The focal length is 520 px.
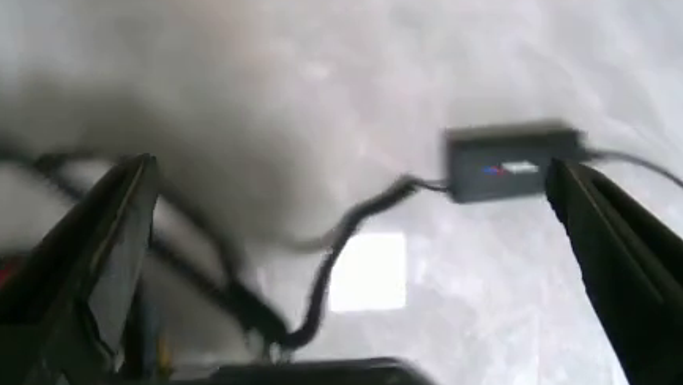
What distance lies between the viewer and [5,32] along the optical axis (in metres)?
0.710

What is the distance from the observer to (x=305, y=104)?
759 mm

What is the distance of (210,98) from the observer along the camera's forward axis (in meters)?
0.744

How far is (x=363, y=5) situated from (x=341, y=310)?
458 mm

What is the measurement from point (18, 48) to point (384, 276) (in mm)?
632

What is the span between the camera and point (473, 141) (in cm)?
78.4

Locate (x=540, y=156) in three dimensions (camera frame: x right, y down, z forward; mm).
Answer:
(295, -53, 781)

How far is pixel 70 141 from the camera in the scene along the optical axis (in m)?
0.734

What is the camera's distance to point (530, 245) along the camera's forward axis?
0.816 m

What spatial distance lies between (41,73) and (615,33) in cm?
85.3

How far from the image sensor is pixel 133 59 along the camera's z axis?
728 mm

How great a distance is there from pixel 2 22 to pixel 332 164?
1.685ft

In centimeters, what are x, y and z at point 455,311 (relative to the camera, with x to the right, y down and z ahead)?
(17.7, 18.5, 82.0)

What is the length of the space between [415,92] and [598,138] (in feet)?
0.959

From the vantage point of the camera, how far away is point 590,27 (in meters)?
0.792

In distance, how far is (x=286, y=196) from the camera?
0.774 metres

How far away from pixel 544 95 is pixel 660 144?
0.661 ft

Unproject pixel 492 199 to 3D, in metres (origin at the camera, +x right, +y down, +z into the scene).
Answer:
(0.227, 0.010, 0.790)
